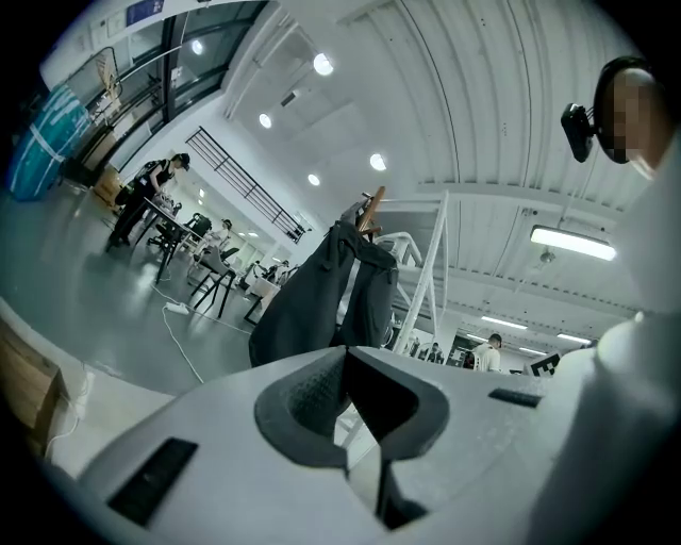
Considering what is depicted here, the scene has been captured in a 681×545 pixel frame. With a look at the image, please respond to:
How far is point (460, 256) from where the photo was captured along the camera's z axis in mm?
2497

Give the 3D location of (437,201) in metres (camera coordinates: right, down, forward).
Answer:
(0.572, -0.406, 0.841)

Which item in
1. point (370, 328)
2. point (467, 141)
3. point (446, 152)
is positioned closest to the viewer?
point (370, 328)

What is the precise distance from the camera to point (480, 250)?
2.113 metres

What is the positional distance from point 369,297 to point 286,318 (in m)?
0.213

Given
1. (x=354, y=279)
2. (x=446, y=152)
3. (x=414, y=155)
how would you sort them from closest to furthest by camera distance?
(x=354, y=279)
(x=446, y=152)
(x=414, y=155)

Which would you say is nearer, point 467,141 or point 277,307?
point 277,307

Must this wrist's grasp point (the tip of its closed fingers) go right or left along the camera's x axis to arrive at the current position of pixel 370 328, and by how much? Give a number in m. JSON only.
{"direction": "right", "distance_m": 0.059}

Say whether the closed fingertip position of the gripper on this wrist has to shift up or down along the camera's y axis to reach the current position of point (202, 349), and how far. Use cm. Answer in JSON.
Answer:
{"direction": "down", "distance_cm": 68.4}

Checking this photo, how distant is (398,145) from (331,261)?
1.823 meters

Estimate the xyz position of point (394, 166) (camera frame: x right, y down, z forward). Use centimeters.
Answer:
(63.9, -127.2, 174.0)

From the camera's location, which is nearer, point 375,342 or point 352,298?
point 375,342

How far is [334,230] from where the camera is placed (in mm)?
489

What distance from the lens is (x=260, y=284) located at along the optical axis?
7.667 ft

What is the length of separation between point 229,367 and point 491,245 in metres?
3.566

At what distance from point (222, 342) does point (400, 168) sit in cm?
287.9

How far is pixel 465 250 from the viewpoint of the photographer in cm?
231.5

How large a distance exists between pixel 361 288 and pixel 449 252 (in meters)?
2.849

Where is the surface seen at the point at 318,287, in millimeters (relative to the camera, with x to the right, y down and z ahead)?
(-55, 43, 365)

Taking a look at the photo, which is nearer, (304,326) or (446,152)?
(304,326)

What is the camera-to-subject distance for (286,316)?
1.083 feet

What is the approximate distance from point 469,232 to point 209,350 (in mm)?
3473

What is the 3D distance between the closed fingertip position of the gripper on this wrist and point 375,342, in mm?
281

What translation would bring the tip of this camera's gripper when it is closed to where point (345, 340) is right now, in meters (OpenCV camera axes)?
(-0.002, 0.110, 0.242)

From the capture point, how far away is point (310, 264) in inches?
16.42

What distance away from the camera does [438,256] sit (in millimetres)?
1192

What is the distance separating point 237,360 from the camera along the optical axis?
1.304m
